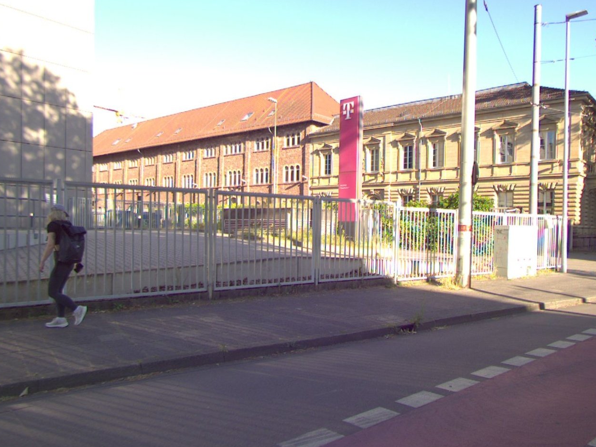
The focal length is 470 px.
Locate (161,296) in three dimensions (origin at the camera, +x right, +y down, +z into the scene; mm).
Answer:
(-2330, 1198, 8073)

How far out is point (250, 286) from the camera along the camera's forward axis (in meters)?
9.18

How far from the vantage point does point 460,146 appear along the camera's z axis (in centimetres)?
3746

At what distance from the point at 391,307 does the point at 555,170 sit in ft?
96.4

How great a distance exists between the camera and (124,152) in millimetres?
71854

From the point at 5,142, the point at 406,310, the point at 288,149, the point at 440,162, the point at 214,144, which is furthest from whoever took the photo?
the point at 214,144

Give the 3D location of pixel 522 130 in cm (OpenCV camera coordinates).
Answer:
(1626, -646, 3438)

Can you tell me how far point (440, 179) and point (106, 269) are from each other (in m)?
33.2

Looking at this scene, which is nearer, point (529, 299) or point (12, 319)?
point (12, 319)

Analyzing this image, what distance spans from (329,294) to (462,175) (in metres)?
30.4

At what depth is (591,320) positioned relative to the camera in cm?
834

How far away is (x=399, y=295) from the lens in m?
9.93

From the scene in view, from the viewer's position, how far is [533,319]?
8400 millimetres

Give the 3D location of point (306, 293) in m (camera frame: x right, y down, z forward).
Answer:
(0.18, 1.38, 9.72)

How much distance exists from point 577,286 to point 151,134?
65.5 meters

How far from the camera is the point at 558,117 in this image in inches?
1282

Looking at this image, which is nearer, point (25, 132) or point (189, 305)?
point (189, 305)

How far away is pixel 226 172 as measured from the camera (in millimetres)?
56517

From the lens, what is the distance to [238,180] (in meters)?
55.5

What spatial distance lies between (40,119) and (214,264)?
22.9 metres

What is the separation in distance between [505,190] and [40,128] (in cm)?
3165

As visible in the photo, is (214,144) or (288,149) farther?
(214,144)

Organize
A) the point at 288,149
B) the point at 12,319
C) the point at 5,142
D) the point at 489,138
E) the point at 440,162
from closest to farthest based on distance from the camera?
the point at 12,319 → the point at 5,142 → the point at 489,138 → the point at 440,162 → the point at 288,149
